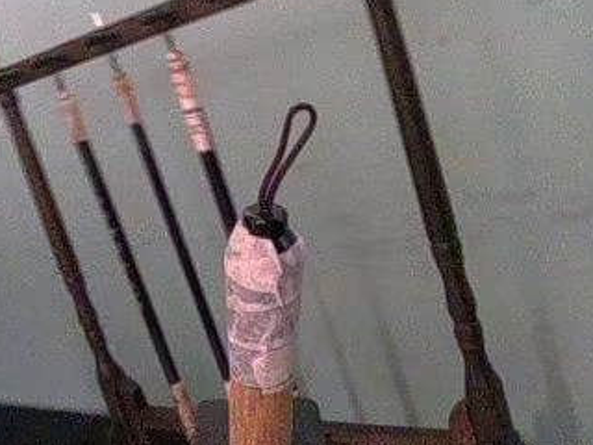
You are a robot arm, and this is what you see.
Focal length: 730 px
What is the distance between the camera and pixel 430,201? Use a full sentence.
The scene depth at pixel 430,201 is 31.7 cm.
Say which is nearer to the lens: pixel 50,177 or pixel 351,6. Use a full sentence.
Comparing how far pixel 50,177 and pixel 351,6 are from the camera, the nearer is pixel 351,6.
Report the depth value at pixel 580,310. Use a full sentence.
Pixel 580,310 sits 44.3 cm from the camera.
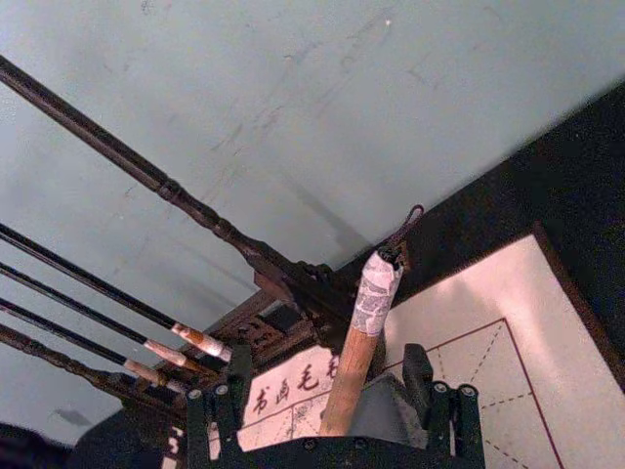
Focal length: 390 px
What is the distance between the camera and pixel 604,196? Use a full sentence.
The scene depth at pixel 604,196 is 24.7 cm.
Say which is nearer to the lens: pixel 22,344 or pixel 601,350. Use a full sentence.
Comparing how far pixel 22,344 and pixel 601,350 are from the camera, the nearer is pixel 601,350.
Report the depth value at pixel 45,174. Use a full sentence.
Pixel 45,174 sits 38.1 cm from the camera.
